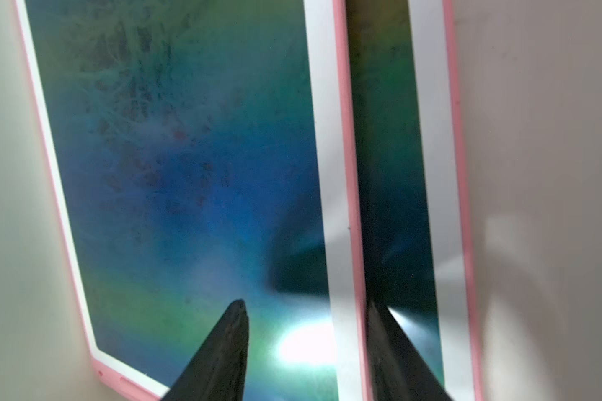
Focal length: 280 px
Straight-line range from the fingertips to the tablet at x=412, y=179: 6 centimeters.
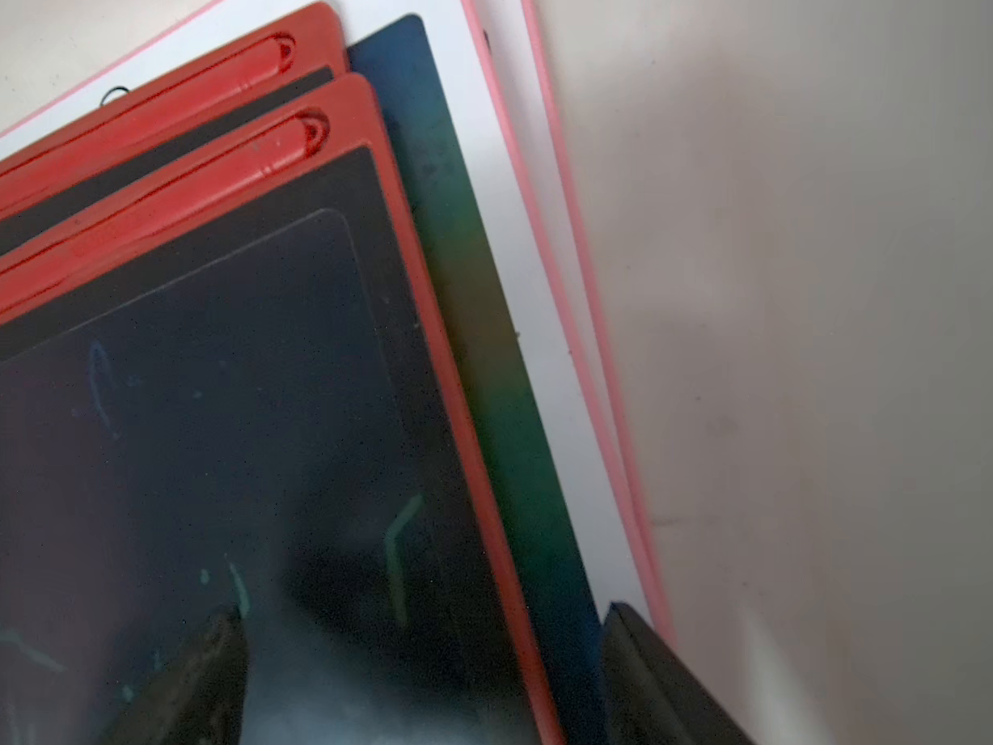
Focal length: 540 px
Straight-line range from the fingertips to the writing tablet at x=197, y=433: 7 centimeters.
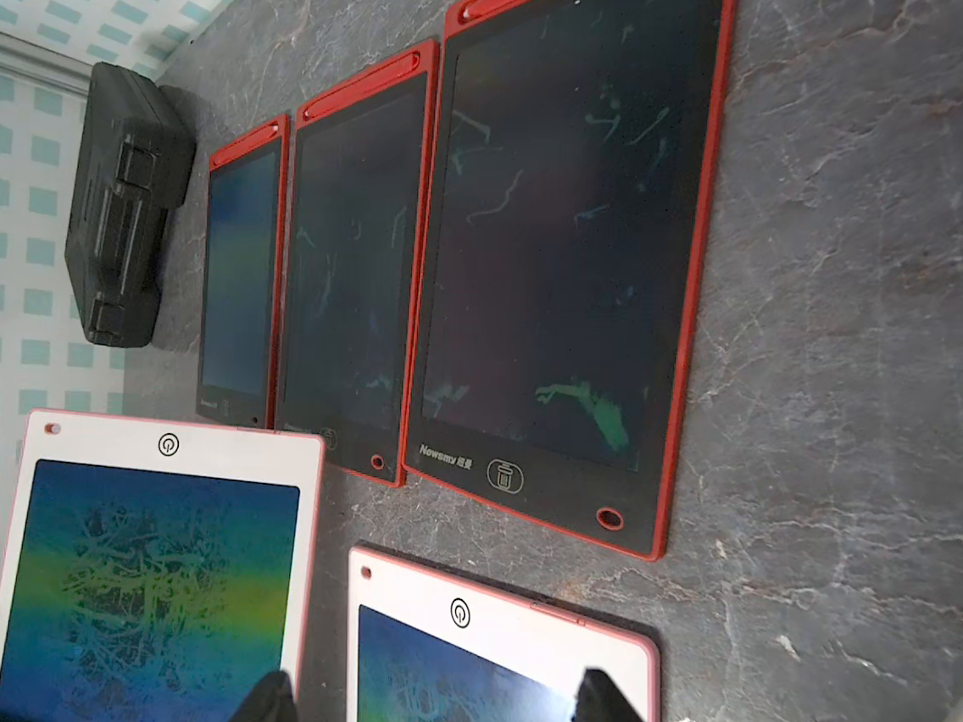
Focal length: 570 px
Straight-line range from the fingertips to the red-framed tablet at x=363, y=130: 32 centimeters.
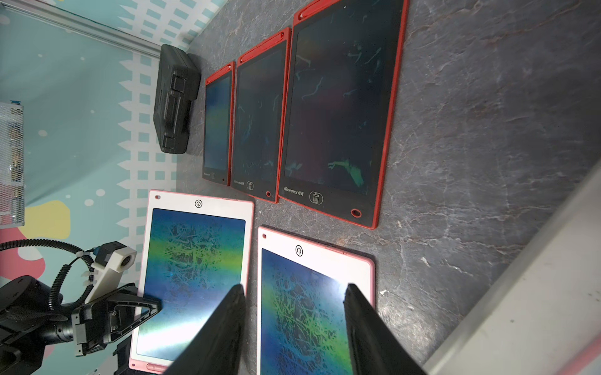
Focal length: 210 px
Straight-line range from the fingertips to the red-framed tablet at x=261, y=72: 32 centimeters.
